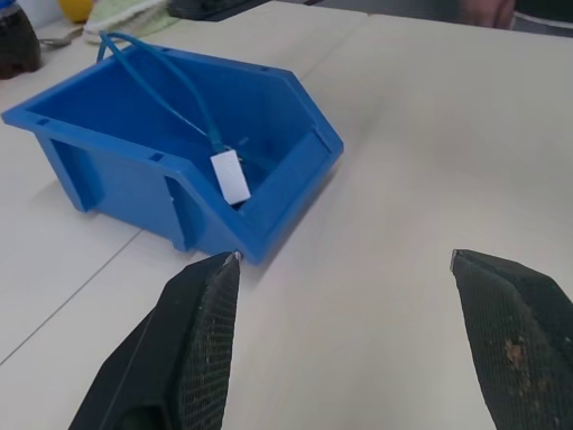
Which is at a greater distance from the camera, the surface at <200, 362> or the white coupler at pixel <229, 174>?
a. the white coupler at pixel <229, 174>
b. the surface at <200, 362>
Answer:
a
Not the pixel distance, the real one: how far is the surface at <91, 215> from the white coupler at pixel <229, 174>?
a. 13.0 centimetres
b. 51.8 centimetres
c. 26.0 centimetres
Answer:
a
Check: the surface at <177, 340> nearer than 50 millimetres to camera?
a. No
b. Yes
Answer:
a
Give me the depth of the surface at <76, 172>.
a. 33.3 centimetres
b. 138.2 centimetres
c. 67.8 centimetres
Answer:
a
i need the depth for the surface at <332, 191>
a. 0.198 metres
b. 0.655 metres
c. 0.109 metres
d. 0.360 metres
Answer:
d
